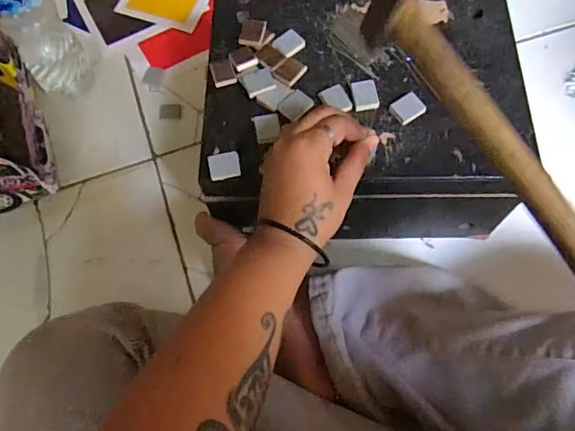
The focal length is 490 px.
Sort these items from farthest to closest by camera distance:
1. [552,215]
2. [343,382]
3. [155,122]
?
[155,122] > [343,382] > [552,215]

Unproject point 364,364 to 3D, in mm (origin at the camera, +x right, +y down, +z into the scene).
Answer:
(64, 124, 406)

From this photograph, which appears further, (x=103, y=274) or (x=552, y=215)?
(x=103, y=274)

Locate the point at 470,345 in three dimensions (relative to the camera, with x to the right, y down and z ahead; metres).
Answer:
(0.144, 0.102, 0.386)

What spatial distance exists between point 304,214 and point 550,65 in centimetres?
44.3

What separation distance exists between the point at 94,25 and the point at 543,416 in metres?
0.66

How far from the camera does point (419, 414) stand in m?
0.39

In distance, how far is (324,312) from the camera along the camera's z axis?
0.40 m

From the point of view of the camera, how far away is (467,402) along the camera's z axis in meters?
0.38

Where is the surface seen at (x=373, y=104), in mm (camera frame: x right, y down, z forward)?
(74, -95, 418)

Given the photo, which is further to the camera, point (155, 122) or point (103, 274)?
point (155, 122)

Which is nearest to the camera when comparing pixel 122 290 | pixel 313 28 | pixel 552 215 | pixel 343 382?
pixel 552 215

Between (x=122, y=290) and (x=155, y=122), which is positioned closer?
(x=122, y=290)

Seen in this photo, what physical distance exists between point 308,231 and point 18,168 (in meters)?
0.31

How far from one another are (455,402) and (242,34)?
0.36 metres

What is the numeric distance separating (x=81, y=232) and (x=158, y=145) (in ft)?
0.42

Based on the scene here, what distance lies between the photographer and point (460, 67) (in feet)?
0.77

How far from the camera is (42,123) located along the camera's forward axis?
21.37 inches

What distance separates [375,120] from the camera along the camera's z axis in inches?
16.38

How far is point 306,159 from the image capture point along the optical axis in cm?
33.1

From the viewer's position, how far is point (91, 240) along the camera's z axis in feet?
1.75

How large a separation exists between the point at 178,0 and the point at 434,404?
0.57 meters

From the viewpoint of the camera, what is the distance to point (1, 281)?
517 millimetres
